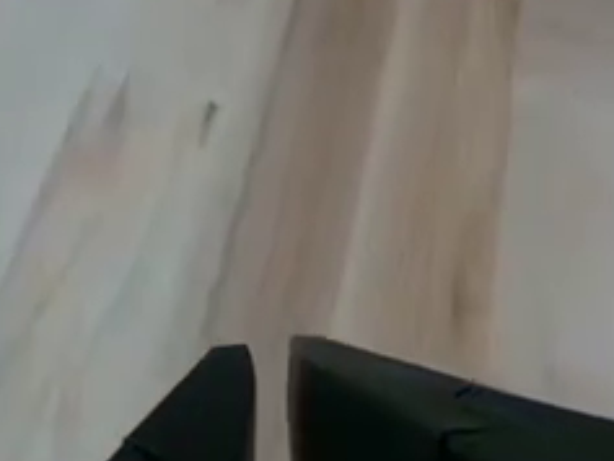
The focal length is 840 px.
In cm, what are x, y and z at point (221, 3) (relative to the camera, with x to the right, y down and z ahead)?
(-2.9, -7.5, 27.7)

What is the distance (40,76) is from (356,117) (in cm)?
9.8

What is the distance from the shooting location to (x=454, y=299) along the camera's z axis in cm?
24.6

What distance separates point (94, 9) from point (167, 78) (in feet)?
0.113

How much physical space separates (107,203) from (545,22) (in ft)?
0.581

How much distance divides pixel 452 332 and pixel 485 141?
7.1cm

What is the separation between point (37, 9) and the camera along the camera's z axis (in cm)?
25.4

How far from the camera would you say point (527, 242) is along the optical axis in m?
0.263

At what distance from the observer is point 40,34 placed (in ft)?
0.819

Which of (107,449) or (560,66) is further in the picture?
(560,66)

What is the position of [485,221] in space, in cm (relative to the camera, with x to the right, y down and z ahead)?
(5.2, -0.3, 26.3)

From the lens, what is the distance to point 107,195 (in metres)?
0.229

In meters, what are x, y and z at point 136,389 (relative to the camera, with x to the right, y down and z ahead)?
(-0.043, 0.040, 0.205)

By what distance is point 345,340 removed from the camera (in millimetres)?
229

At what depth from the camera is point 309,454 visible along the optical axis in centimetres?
9.0

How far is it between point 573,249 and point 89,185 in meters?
0.146

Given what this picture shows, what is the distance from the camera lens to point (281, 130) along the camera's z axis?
25.8cm

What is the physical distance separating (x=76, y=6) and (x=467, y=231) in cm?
13.9

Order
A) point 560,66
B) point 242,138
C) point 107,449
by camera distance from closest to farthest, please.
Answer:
point 107,449, point 242,138, point 560,66

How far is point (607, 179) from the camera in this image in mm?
285

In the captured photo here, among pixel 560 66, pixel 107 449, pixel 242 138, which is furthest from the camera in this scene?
pixel 560 66
